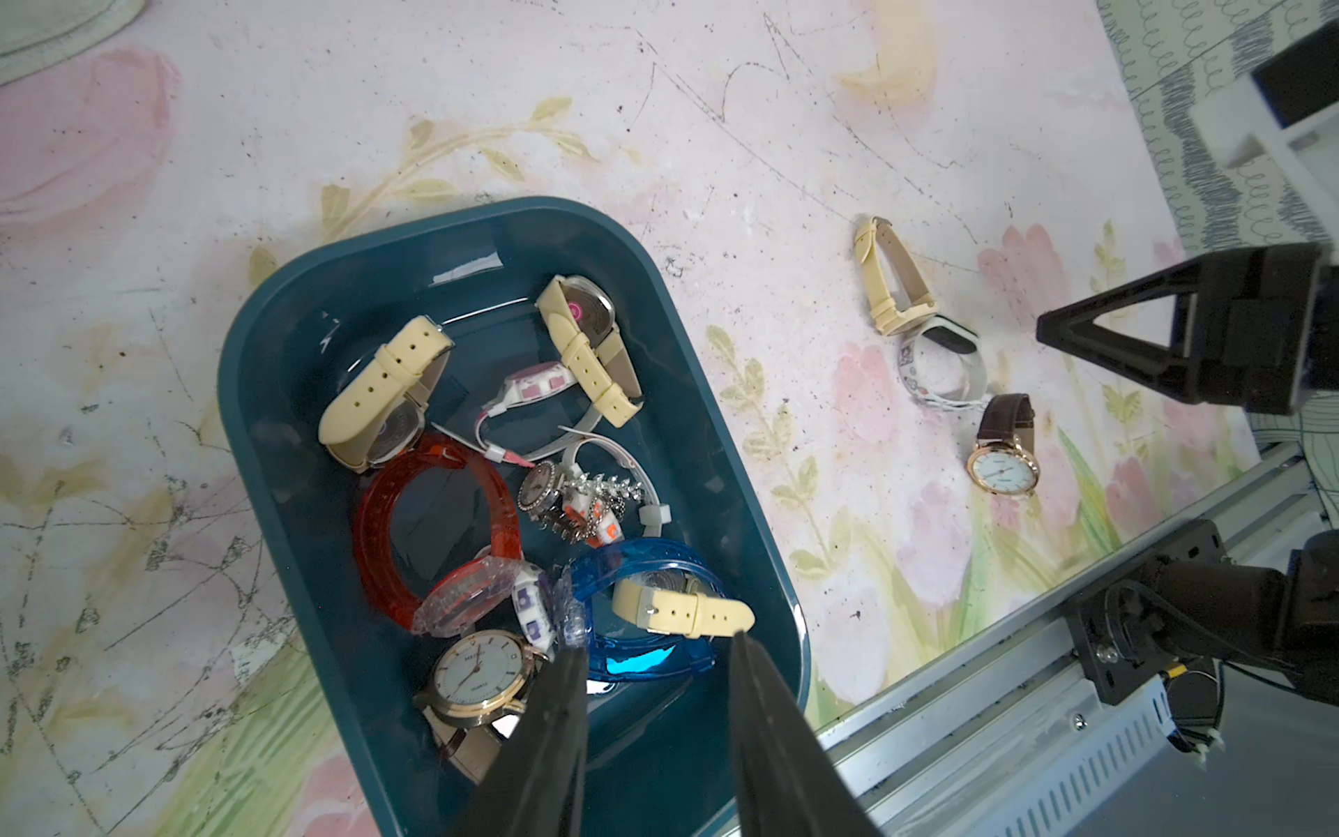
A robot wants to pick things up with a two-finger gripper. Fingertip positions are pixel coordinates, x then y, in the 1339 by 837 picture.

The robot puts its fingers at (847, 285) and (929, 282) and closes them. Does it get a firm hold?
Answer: Yes

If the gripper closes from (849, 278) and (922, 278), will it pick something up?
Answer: Yes

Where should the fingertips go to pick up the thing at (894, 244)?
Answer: [[842, 273], [921, 263]]

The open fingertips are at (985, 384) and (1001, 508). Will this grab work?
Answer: Yes

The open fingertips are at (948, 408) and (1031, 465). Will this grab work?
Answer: Yes

